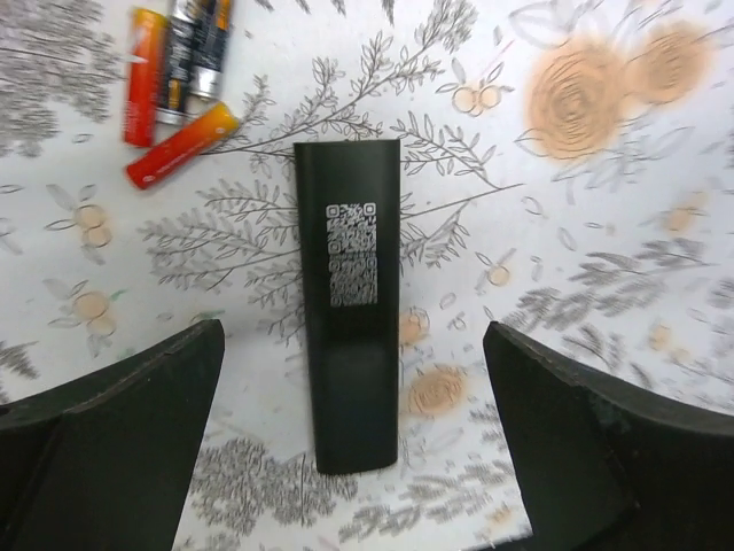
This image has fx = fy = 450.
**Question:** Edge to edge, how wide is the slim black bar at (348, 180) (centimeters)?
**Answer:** 4

